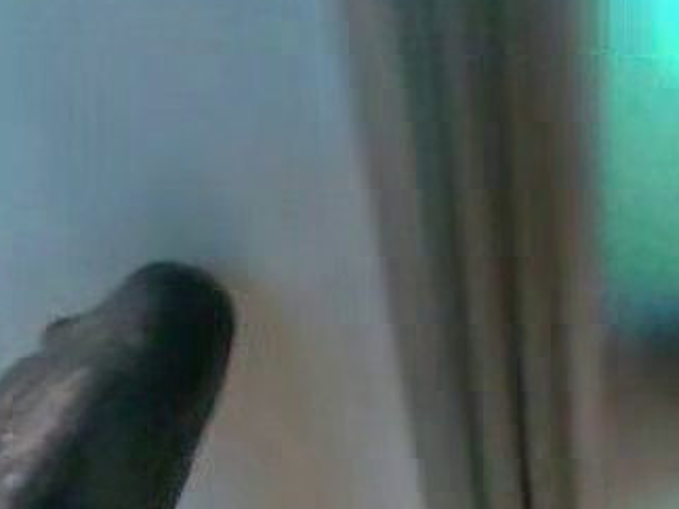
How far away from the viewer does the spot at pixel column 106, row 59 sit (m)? about 0.092 m
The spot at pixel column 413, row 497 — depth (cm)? about 10.5 cm
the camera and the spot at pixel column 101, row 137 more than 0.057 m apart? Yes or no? yes
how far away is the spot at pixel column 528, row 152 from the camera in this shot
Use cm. about 8.0 cm
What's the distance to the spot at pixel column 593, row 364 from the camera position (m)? about 0.087 m
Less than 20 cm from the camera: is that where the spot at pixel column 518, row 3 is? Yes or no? yes
